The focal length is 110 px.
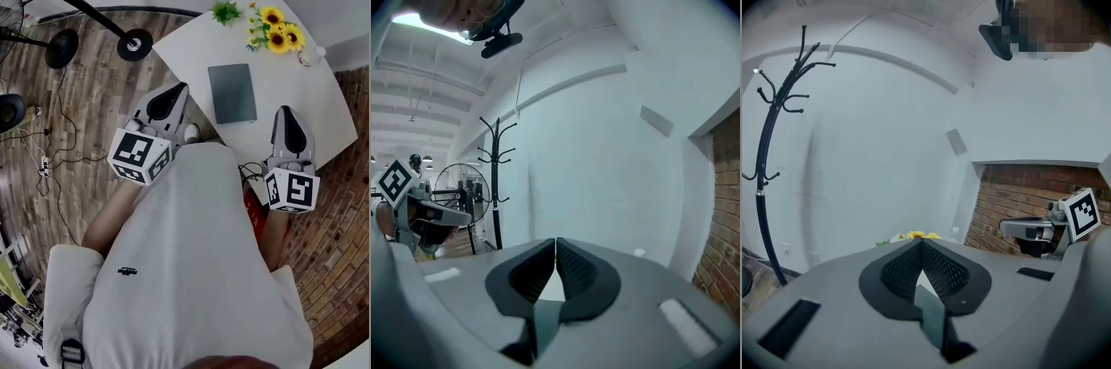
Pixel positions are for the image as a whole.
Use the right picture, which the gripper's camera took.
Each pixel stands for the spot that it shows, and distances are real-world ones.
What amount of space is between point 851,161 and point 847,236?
1.811 feet

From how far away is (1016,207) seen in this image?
0.624 m

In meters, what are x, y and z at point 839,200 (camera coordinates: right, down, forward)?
(-0.596, 0.112, 0.626)

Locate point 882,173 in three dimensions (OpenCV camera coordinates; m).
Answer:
(-0.311, -0.080, 0.742)

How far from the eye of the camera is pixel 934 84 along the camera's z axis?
2.713ft

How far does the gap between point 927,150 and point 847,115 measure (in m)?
0.668

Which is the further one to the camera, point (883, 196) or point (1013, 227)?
point (883, 196)

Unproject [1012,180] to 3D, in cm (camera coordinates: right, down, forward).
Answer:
(63.7, -2.9, 68.8)

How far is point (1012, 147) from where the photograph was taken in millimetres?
586

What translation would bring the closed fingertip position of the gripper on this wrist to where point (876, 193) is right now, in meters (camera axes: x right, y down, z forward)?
(-0.363, 0.011, 0.624)

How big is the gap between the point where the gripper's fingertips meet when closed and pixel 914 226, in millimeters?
836

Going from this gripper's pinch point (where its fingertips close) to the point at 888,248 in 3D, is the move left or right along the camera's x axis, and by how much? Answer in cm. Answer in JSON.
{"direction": "left", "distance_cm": 3.6}

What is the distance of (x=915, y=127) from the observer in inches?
31.78

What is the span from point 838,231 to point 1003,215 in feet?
4.011

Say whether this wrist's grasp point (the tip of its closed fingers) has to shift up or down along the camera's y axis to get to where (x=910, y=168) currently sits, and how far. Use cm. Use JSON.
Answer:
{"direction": "up", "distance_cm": 17.9}

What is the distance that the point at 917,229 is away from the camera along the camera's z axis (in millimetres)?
895

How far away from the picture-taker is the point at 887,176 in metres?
0.759

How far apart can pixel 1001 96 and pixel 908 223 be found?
133.0 centimetres

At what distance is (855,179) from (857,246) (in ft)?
1.711

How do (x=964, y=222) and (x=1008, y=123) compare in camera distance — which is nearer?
(x=1008, y=123)

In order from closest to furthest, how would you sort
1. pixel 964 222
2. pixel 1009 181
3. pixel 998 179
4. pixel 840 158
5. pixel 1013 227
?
pixel 1013 227, pixel 840 158, pixel 1009 181, pixel 998 179, pixel 964 222

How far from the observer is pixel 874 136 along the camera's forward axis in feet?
2.259

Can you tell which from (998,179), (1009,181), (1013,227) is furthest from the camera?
(998,179)

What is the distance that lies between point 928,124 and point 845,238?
111.6 centimetres

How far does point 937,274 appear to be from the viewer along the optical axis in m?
0.075

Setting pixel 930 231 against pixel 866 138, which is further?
pixel 930 231

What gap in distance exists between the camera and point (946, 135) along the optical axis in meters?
0.933
